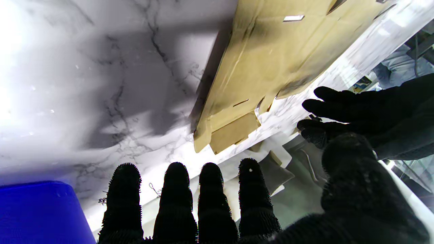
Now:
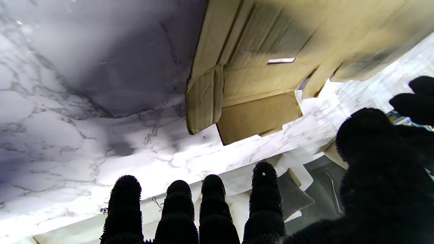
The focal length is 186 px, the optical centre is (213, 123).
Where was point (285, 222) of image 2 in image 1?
[271, 196]
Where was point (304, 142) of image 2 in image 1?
[276, 130]
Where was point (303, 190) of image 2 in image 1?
[284, 167]
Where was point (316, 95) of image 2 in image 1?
[268, 110]
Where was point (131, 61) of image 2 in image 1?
[166, 128]
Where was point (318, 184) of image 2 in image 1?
[296, 160]
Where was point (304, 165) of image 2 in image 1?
[283, 146]
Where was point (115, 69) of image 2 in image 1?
[159, 133]
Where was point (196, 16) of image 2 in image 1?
[195, 105]
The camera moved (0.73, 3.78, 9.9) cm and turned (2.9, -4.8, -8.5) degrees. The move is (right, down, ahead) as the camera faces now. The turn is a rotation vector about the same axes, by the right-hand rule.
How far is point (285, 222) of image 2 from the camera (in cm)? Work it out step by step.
Same point in image 1: (271, 196)
Lens distortion: small
With the camera's turn undone = (271, 196) rotated by (-2.9, 4.8, 8.5) degrees = (277, 219)
Parallax in x = 277 - 285 = -8 px, too small to triangulate
Estimated depth: about 66.3 cm
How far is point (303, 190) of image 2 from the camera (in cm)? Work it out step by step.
Same point in image 1: (284, 167)
Lens distortion: small
With the camera's turn undone = (284, 167) rotated by (-2.9, 4.8, 8.5) degrees = (295, 191)
Parallax in x = 295 - 303 = -8 px, too small to triangulate
Estimated depth: about 80.8 cm
